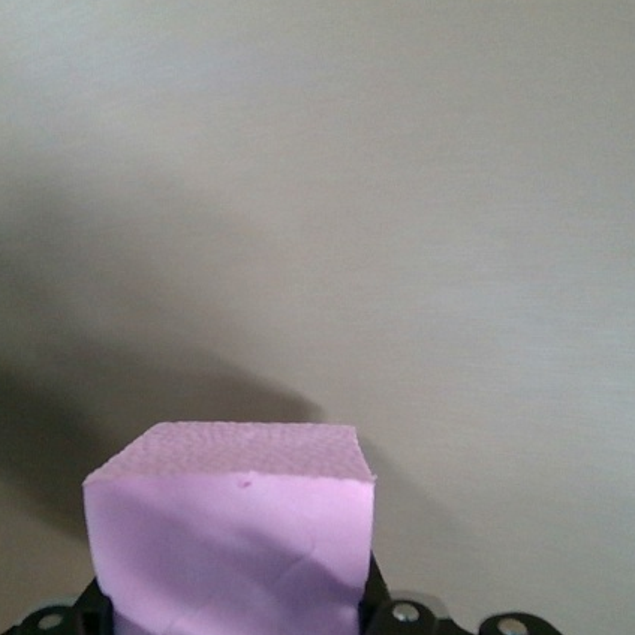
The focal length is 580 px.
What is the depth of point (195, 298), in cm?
19.6
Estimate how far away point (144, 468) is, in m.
0.122
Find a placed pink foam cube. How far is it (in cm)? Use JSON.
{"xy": [231, 529], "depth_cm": 11.7}
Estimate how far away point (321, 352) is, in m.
0.196
